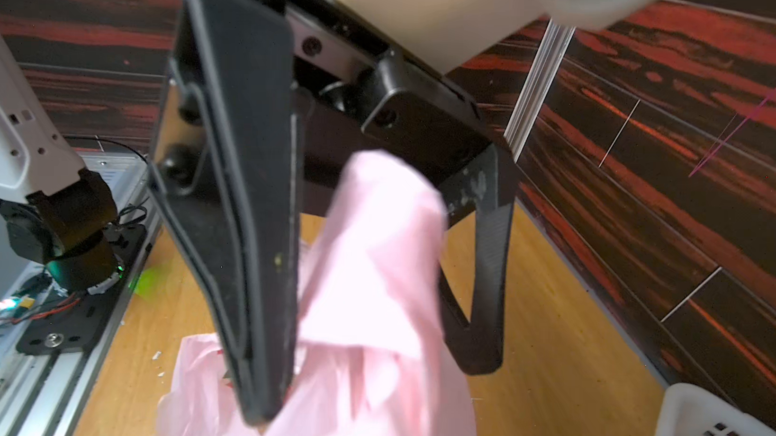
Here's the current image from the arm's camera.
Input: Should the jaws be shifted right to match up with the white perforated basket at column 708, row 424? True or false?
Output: True.
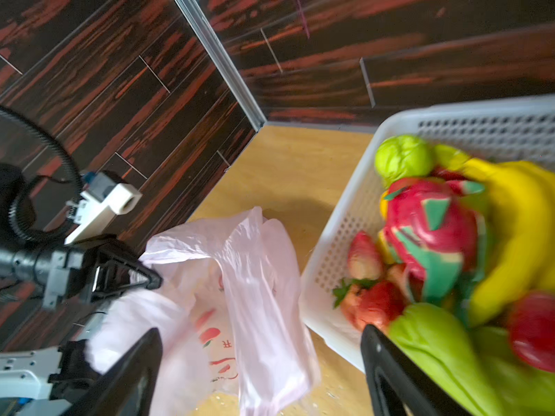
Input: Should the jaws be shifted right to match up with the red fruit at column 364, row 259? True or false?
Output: True.
